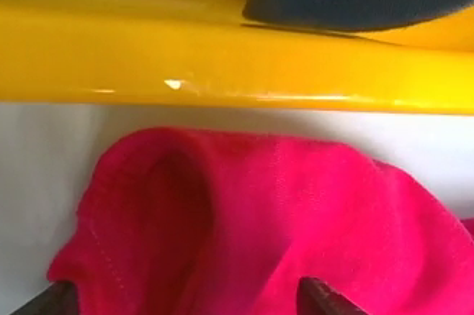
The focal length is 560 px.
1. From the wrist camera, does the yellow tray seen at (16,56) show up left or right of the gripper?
left
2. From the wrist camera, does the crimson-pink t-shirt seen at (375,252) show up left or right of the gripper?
right
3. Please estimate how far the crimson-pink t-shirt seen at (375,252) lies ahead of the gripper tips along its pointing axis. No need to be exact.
approximately 0.02 m
